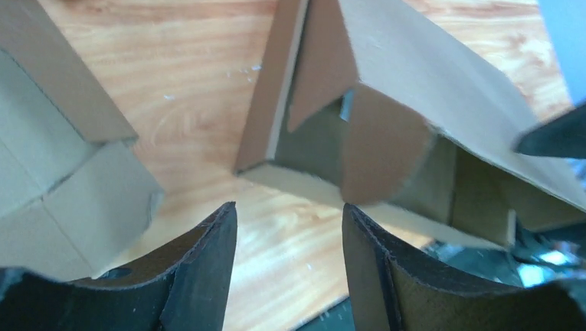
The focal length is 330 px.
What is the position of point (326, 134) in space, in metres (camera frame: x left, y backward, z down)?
(-0.030, -0.299, -0.027)

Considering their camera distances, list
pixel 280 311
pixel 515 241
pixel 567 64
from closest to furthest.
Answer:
pixel 280 311
pixel 515 241
pixel 567 64

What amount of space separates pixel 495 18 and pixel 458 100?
1.271 feet

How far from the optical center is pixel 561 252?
440 mm

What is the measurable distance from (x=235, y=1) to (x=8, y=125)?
191 millimetres

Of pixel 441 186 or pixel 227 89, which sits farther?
pixel 441 186

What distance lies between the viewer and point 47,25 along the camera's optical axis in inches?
8.15

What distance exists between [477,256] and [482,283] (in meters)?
0.359

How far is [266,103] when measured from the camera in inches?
9.27

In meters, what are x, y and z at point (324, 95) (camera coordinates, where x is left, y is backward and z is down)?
(-0.017, -0.183, -0.038)

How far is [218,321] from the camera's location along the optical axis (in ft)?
0.357

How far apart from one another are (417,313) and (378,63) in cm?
14.7

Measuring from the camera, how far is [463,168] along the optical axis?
376 millimetres

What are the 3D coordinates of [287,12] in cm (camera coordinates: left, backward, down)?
(0.4, -26.3, -12.1)

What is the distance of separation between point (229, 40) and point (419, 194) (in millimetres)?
240

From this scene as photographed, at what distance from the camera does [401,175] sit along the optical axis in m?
0.165

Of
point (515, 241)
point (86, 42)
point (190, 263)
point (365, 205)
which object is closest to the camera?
point (190, 263)

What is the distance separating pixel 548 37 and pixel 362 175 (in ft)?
2.001

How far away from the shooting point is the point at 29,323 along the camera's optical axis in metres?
0.035

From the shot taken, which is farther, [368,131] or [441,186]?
[441,186]

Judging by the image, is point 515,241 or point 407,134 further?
point 515,241

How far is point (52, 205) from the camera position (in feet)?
0.640

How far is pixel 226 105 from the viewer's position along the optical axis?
0.264m
